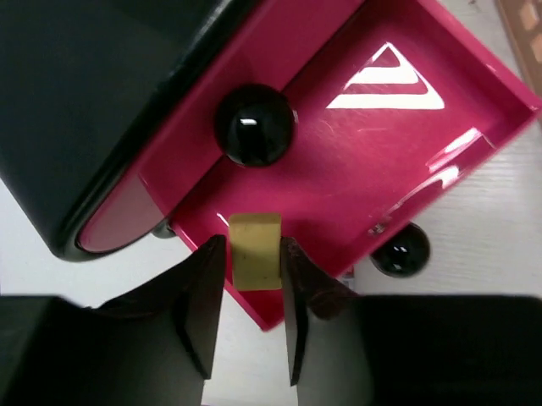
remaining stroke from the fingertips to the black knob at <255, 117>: 1.0 centimetres
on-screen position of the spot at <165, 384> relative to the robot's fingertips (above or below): below
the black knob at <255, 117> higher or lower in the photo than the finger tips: higher
